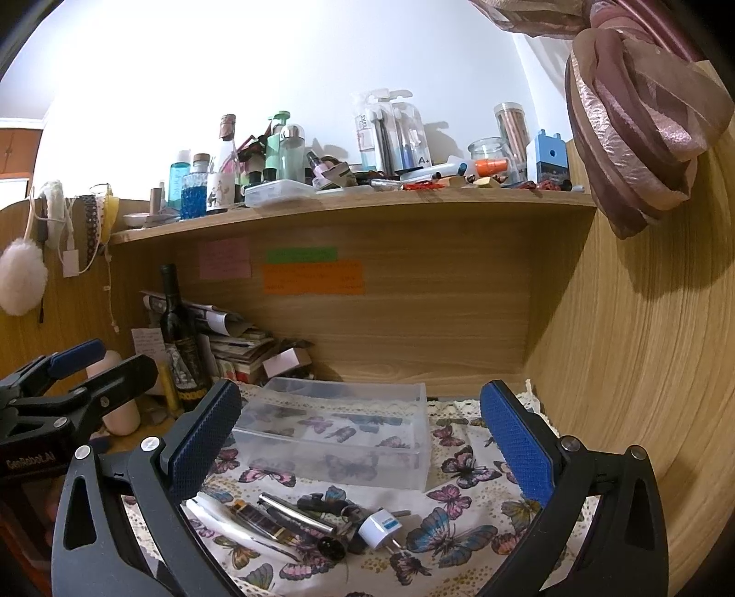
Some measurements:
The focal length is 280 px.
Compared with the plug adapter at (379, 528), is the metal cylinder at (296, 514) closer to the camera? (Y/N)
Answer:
N.
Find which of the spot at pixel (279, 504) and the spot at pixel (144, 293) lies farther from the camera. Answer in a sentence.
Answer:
In terms of distance to the camera, between the spot at pixel (279, 504) and the spot at pixel (144, 293) the larger belongs to the spot at pixel (144, 293).
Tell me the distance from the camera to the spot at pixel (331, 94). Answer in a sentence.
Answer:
The spot at pixel (331, 94) sits 46.4 centimetres from the camera.
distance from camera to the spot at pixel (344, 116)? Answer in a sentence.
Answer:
Relative to the camera, the spot at pixel (344, 116) sits at a depth of 47.2 centimetres.
